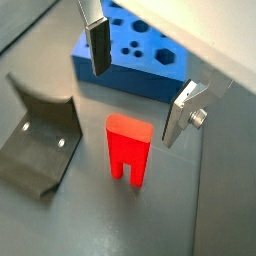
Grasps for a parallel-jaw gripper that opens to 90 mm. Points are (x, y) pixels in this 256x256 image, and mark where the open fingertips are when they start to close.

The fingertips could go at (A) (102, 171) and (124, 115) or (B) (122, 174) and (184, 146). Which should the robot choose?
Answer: A

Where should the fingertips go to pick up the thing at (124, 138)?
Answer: [[97, 162], [158, 132]]

